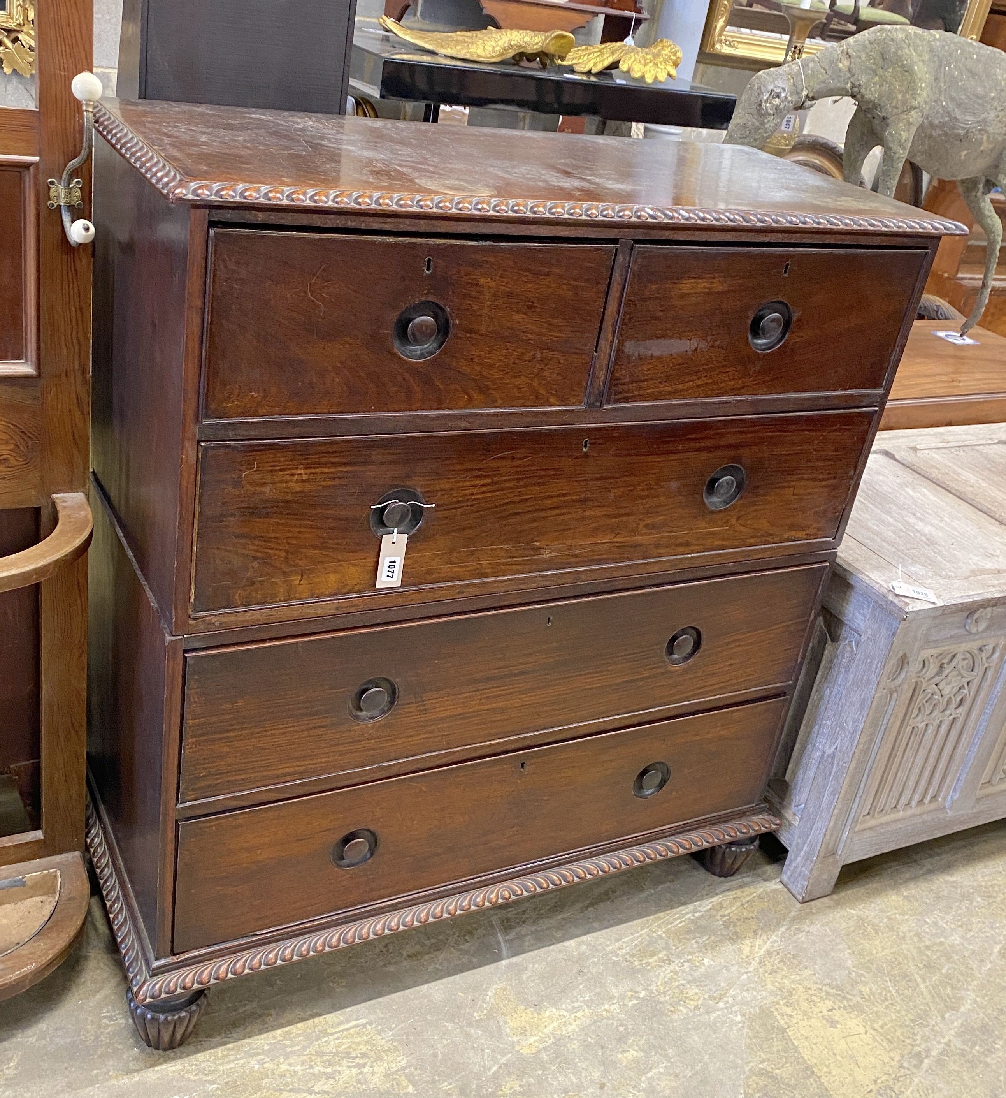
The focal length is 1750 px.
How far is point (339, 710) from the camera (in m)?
2.478
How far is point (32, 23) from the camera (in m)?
2.288
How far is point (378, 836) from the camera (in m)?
2.624
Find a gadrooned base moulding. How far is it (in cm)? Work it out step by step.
Location: (394, 919)
Opposite edges: (120, 952), (778, 826)
Size in pixels = sqrt((778 - 120)^2 + (952 - 826)^2) = 670 px
Physical size: about 102.8 cm
Depth = focal length * physical size / size in pixels = 1750 * 102.8 / 670 = 268.5 cm
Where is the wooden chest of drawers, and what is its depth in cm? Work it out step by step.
Location: (517, 497)
Opposite edges: (135, 1018), (727, 148)
Size in pixels = sqrt((727 - 135)^2 + (1018 - 148)^2) = 1052 px
Physical size: about 147.8 cm
Depth = focal length * physical size / size in pixels = 1750 * 147.8 / 1052 = 245.9 cm
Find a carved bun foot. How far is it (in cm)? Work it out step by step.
Location: (166, 1019)
Opposite edges: (134, 1024), (202, 1011)
Size in pixels = sqrt((202 - 134)^2 + (1024 - 1011)^2) = 69 px
Physical size: about 10.2 cm
Depth = focal length * physical size / size in pixels = 1750 * 10.2 / 69 = 258.7 cm
